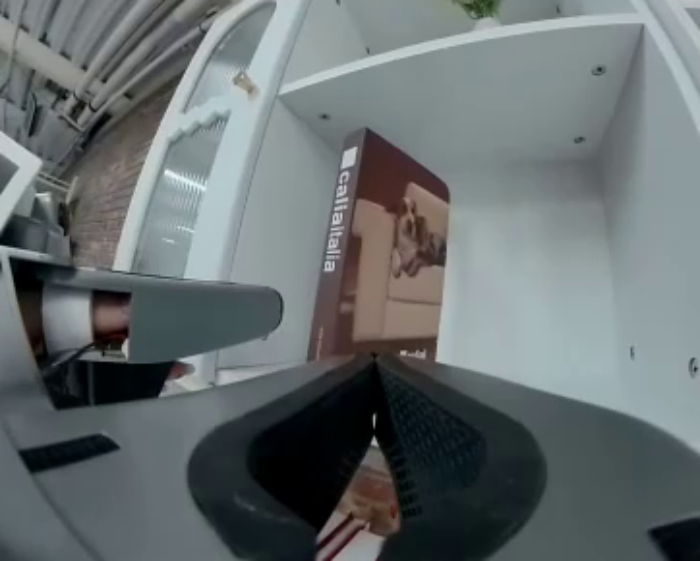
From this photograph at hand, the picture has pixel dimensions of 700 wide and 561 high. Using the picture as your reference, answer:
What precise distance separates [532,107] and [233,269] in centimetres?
36.5

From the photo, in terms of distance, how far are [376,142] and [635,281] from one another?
31.5 cm

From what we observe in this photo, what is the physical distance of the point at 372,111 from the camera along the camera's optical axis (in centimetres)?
30.4

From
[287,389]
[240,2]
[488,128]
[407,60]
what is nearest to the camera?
[287,389]

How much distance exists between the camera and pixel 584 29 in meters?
0.139

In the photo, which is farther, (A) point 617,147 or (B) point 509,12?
(B) point 509,12

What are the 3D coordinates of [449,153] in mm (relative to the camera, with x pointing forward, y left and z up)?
(372, -142, 176)

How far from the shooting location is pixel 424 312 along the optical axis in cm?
32.0

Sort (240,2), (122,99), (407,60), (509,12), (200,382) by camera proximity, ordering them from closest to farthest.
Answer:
(407,60)
(200,382)
(509,12)
(240,2)
(122,99)

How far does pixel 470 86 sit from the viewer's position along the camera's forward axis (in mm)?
237

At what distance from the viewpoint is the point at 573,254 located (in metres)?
0.327

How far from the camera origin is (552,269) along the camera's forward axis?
0.341 m

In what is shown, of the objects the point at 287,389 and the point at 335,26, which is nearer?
the point at 287,389

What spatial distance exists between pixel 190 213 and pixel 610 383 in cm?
55.7

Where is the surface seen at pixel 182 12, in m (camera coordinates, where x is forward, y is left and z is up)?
(0.920, 0.845, 1.206)

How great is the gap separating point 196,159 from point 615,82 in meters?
0.509

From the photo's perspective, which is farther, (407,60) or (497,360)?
(497,360)

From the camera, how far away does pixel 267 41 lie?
0.308 m

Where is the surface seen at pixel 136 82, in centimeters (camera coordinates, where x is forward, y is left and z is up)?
(141.1, 146.0, 120.8)

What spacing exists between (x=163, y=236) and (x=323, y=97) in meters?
0.276

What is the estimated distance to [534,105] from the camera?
243 millimetres

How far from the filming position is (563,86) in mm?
206

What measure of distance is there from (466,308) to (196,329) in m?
0.357
